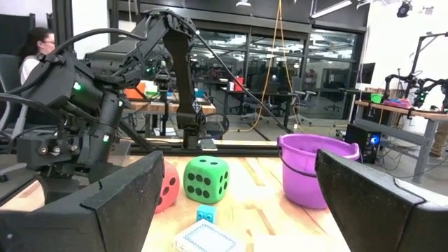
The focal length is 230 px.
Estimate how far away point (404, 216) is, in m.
0.06
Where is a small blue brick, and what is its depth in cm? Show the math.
Position in the image: (206, 213)
Edges: (196, 212), (216, 215)
Size in pixels = √((216 - 196)² + (215 - 212)²) = 20 px
True size ≈ 3.4 cm
Depth = focal length · true size / size in pixels = 230 · 3.4 / 20 = 39.1 cm
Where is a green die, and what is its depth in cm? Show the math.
Position in the image: (206, 173)
Edges: (183, 179), (228, 179)
Size in pixels = 228 - 183 = 45 px
True size ≈ 9.6 cm
Depth = focal length · true size / size in pixels = 230 · 9.6 / 45 = 49.1 cm
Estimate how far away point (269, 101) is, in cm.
419.9
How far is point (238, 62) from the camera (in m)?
4.61
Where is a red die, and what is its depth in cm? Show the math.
Position in the image: (170, 183)
Edges: (165, 208), (173, 166)
Size in pixels = √((173 - 165)² + (208 - 166)²) = 43 px
True size ≈ 8.3 cm
Depth = focal length · true size / size in pixels = 230 · 8.3 / 43 = 44.4 cm
